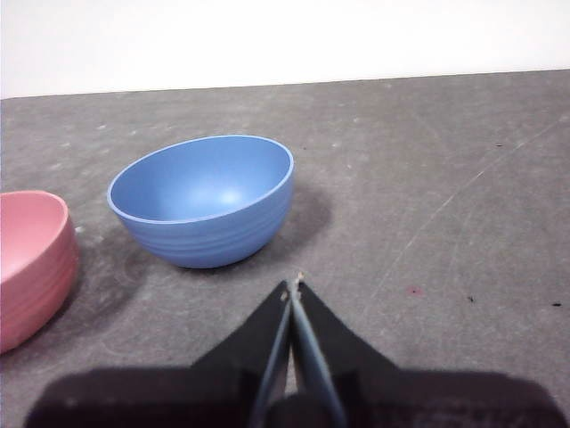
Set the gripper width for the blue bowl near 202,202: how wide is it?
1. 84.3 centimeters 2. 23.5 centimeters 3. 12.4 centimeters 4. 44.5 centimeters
3
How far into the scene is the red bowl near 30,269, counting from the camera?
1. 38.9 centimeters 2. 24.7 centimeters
2
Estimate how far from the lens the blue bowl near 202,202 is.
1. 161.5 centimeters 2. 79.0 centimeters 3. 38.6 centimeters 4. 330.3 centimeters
3
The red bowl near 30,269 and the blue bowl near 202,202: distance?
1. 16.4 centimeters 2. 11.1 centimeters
1
